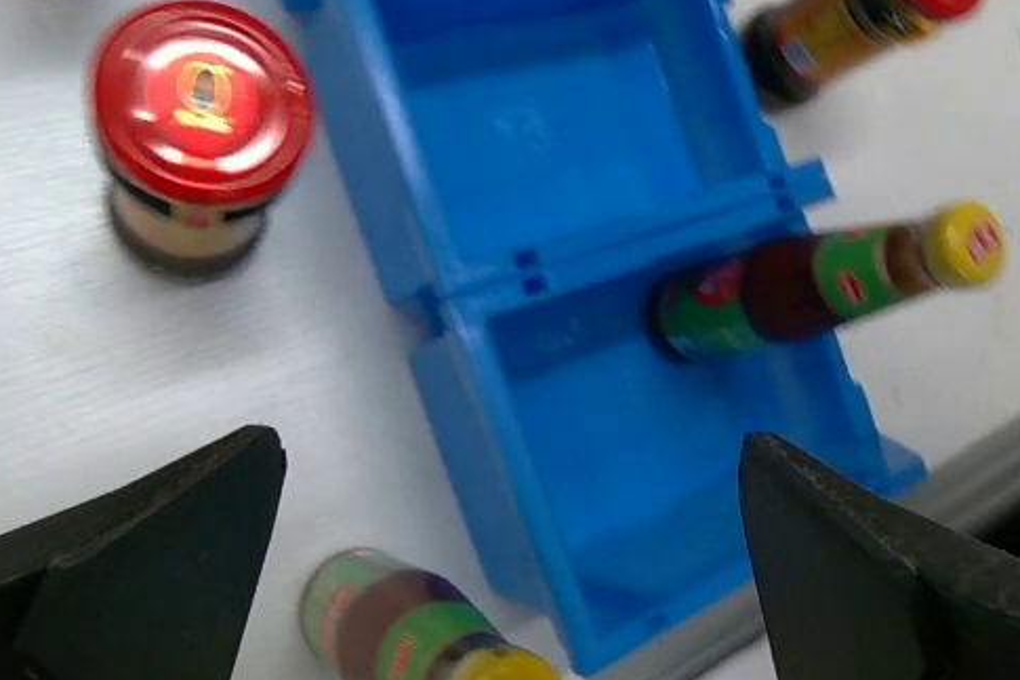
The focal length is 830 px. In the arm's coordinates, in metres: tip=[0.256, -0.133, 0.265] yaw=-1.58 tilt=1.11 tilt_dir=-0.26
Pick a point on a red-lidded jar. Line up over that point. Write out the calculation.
Red-lidded jar: pixel (202, 104)
Spot straight below the gripper: (279, 474)
Error right in the image ≈ -0.050 m
Error up in the image ≈ 0.109 m
Image right, in the arm's axes = (cos(yaw), sin(yaw)) = (cos(-1.58), sin(-1.58)) = (-0.009, -1.000)
Image up, in the arm's axes = (-sin(yaw), cos(yaw)) = (1.000, -0.009)
Move = error right × image right + error up × image up = -0.050 × (-0.009, -1.000) + 0.109 × (1.000, -0.009) = (0.109, 0.049) m
Target = tip + move = (0.256, -0.133) + (0.109, 0.049) = (0.365, -0.084) m
Length of the move = √(0.109² + 0.049²) = 0.120 m
Lined up before moving (within 0.02 m)? 0.120 ≥ 0.02, so no
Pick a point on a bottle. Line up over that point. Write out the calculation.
Bottle: pixel (791, 289)
Spot straight below the gripper: (279, 474)
Error right in the image ≈ 0.196 m
Error up in the image ≈ 0.081 m
Image right, in the arm's axes = (cos(yaw), sin(yaw)) = (cos(-1.58), sin(-1.58)) = (-0.009, -1.000)
Image up, in the arm's axes = (-sin(yaw), cos(yaw)) = (1.000, -0.009)
Move = error right × image right + error up × image up = 0.196 × (-0.009, -1.000) + 0.081 × (1.000, -0.009) = (0.079, -0.197) m
Target = tip + move = (0.256, -0.133) + (0.079, -0.197) = (0.335, -0.330) m
Length of the move = √(0.079² + (-0.197)²) = 0.212 m
Lined up before moving (within 0.02 m)? 0.212 ≥ 0.02, so no
